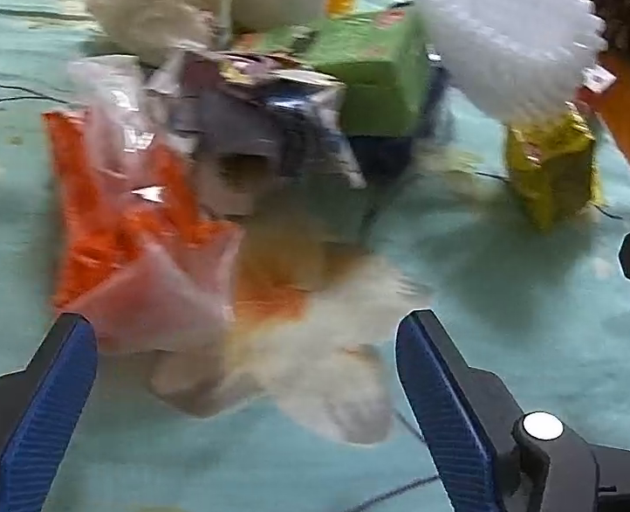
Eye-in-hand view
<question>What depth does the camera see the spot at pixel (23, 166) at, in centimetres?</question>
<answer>20.1 cm</answer>
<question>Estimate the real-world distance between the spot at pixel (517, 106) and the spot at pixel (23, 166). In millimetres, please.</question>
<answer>214 mm</answer>
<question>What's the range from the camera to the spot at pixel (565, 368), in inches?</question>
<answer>8.3 in</answer>
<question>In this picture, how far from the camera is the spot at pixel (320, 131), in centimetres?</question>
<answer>20.3 cm</answer>
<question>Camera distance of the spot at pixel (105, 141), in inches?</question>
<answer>6.9 in</answer>
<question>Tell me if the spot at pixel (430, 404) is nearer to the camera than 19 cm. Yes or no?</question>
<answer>yes</answer>
